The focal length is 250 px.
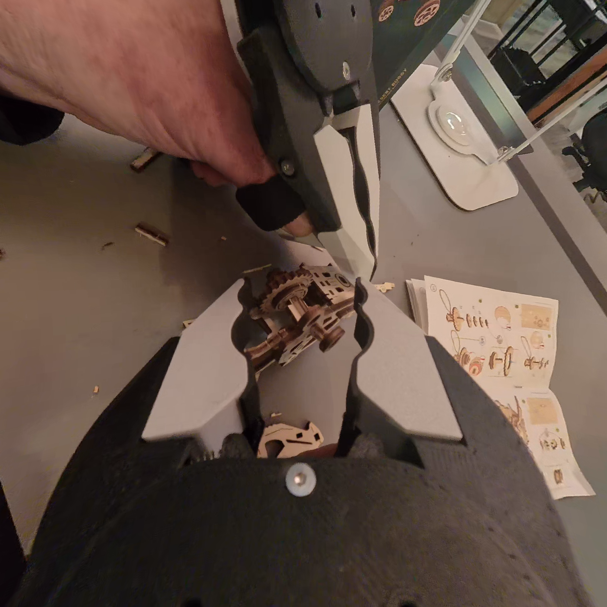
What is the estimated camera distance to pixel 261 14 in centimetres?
7.9

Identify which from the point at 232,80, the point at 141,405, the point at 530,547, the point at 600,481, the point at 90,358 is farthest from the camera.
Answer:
the point at 600,481

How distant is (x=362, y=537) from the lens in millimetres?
42

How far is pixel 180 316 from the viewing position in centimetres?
14.8

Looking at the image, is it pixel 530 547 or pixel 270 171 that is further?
pixel 270 171

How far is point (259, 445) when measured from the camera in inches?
5.46

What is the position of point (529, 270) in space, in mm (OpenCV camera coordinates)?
(274, -40, 309)

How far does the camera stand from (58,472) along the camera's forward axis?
0.360 ft

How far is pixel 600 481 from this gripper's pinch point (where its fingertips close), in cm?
34.5

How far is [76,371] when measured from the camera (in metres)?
0.123

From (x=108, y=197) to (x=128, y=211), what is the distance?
0.042 ft

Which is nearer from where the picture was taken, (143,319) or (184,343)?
(184,343)

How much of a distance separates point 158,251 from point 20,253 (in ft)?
0.200

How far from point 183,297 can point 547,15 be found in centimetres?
461.5

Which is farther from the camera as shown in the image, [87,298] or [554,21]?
[554,21]

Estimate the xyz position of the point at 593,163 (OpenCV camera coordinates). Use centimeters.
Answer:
(140.9, -67.9, 123.9)

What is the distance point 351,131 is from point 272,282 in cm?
8.3

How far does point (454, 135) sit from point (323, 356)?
337mm

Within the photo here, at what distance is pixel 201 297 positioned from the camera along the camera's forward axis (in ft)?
0.509

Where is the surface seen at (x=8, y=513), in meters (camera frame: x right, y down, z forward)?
(-0.118, 0.084, 0.102)

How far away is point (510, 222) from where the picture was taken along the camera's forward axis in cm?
32.7

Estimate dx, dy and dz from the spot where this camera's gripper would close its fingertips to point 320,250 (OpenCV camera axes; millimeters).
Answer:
(13, -27, 48)

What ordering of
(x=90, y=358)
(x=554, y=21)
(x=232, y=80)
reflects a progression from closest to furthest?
(x=232, y=80), (x=90, y=358), (x=554, y=21)

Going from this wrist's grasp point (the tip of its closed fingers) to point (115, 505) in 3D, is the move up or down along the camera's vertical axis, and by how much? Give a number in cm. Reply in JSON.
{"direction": "down", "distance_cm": 5.4}

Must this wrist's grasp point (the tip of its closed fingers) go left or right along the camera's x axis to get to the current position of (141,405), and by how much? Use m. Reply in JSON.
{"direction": "left", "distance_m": 0.043}

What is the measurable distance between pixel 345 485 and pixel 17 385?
150 mm

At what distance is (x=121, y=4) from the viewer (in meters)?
0.082
